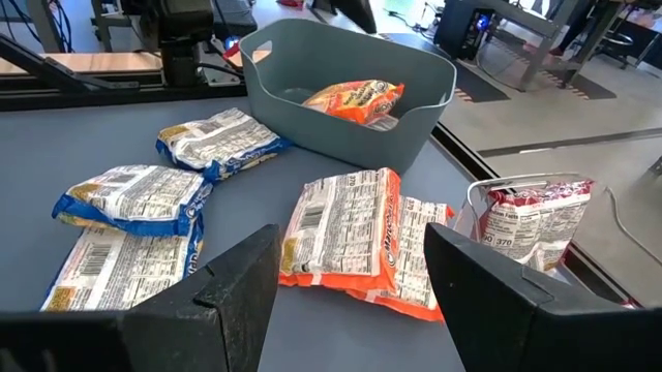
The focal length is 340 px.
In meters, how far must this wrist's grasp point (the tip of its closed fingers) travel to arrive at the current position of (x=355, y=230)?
0.190

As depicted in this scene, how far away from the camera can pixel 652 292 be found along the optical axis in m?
1.478

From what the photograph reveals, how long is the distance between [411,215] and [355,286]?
11.5cm

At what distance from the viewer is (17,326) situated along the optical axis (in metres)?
0.034

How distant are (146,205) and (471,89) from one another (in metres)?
3.046

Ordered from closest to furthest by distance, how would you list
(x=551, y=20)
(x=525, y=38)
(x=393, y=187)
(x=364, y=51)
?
(x=393, y=187)
(x=364, y=51)
(x=551, y=20)
(x=525, y=38)

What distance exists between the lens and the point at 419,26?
3760 mm

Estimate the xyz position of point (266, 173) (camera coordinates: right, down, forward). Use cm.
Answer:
(-7.7, -1.3, 42.3)

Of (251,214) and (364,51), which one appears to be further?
(364,51)

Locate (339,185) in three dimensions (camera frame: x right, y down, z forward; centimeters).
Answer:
(1.2, 0.2, 35.0)

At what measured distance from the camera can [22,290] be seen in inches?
10.69

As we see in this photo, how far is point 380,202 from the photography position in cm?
31.1

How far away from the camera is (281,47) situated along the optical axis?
521mm

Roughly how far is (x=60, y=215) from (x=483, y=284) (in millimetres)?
315

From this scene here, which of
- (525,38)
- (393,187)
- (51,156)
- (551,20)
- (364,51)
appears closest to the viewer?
(393,187)

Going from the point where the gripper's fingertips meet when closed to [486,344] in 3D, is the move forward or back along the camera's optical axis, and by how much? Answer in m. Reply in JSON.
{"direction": "back", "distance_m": 0.036}

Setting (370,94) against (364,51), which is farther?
(364,51)

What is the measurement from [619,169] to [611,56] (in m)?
2.801

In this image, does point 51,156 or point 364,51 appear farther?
point 364,51

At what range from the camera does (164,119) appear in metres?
0.477

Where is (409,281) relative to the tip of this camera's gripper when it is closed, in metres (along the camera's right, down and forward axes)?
(0.062, 0.069, 0.191)

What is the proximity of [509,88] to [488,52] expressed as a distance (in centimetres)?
58.6

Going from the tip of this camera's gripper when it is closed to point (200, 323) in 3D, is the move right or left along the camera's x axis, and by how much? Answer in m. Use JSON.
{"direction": "left", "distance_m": 0.031}

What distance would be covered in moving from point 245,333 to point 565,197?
0.321 meters

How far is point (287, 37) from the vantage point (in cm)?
52.0

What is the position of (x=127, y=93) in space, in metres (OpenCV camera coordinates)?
(-0.292, -0.131, 0.487)

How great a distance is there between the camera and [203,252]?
325 mm
